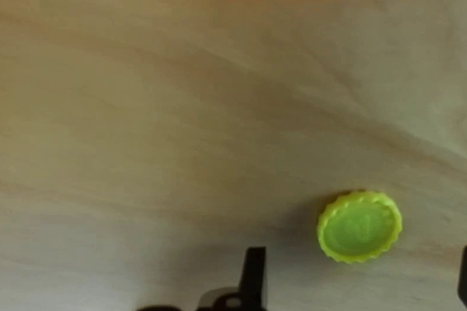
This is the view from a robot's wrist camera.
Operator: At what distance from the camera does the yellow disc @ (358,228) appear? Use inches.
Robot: It's 6.3in away.
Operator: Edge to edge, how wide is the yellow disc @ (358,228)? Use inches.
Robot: Somewhere near 1.2in.
